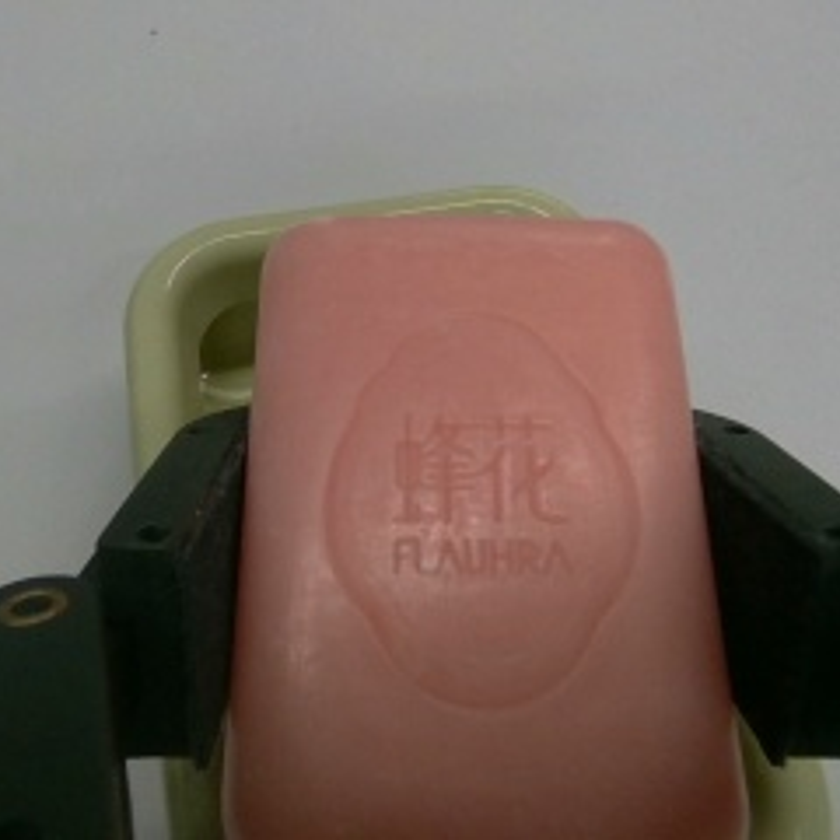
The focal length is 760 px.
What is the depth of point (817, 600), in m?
0.065
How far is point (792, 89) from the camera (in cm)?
19.6
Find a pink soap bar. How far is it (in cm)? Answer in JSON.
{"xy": [484, 684], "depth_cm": 6.6}
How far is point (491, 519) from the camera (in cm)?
7.0
